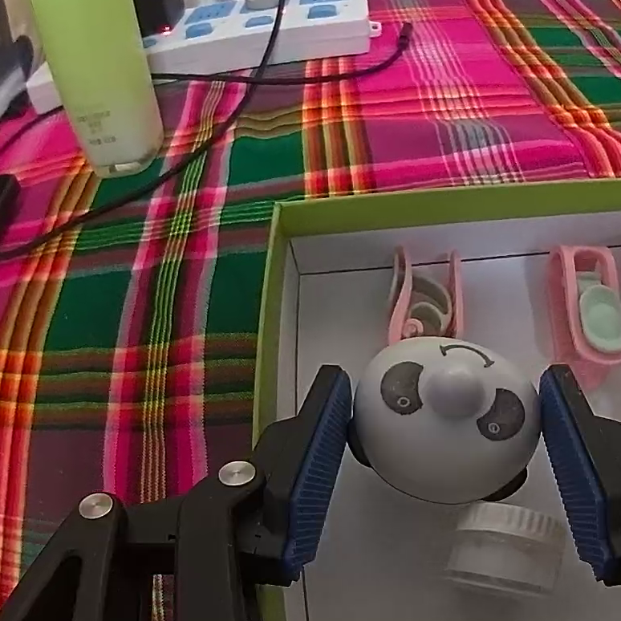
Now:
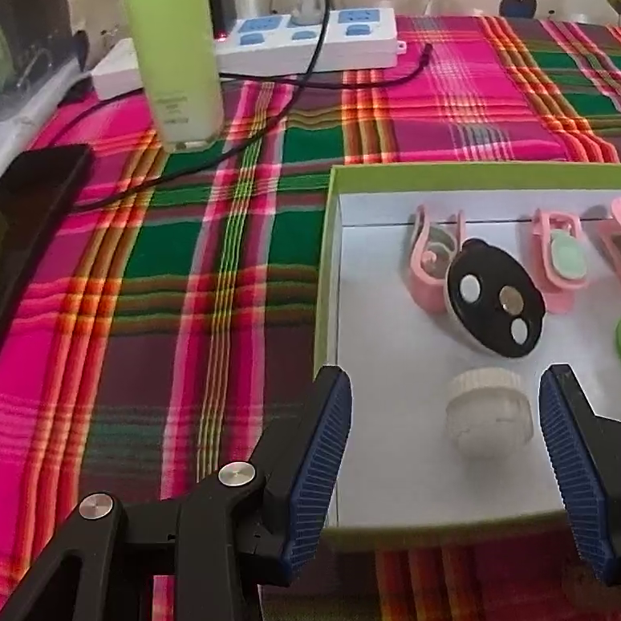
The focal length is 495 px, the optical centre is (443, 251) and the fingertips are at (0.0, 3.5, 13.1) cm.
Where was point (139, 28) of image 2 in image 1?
[47, 32]
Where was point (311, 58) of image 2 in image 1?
[266, 49]
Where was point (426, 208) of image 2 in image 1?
[407, 250]
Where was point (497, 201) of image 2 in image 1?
[500, 233]
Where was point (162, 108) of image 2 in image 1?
[84, 127]
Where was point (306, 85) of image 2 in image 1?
[260, 82]
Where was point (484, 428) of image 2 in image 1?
[494, 578]
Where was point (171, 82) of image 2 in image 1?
[90, 94]
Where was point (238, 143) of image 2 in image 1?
[179, 160]
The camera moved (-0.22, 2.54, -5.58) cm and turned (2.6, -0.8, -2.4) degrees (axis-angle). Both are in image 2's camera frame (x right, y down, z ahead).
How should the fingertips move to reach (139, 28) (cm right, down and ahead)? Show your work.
Match in image 1: (47, 32)
Lens distortion: too large to triangulate
Depth by eye ≈ 20.8 cm
Right of the camera ≈ -16.2 cm
Down from the camera ≈ -11.9 cm
From the fingertips = (right, down, depth) − fingertips = (-16.2, -11.9, 20.8) − (0.0, 3.5, 13.1) = (-16.2, -15.4, 7.7) cm
Between the fingers? no
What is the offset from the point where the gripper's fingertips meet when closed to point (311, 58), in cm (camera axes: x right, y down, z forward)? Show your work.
Match in image 1: (266, 49)
Lens distortion: too large to triangulate
Depth by eye ≈ 31.4 cm
Right of the camera ≈ -9.1 cm
Down from the camera ≈ -13.3 cm
From the fingertips = (right, down, depth) − fingertips = (-9.1, -13.3, 31.4) − (0.0, 3.5, 13.1) = (-9.1, -16.8, 18.3) cm
Between the fingers? no
